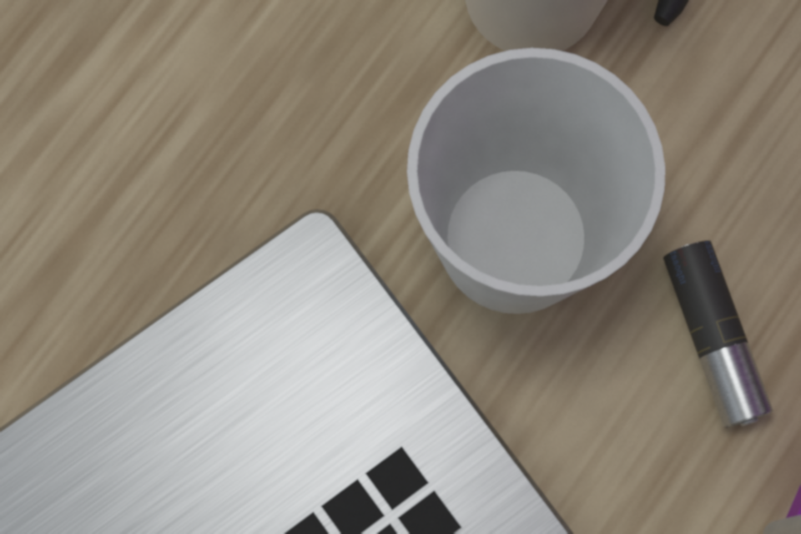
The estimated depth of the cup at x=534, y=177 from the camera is 0.558 m.
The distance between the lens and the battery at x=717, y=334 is 0.530 m.
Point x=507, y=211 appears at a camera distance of 0.555 m.
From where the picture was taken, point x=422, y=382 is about 0.533 m away.
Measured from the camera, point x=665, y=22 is 0.570 m away.
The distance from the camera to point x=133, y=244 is 0.557 m.
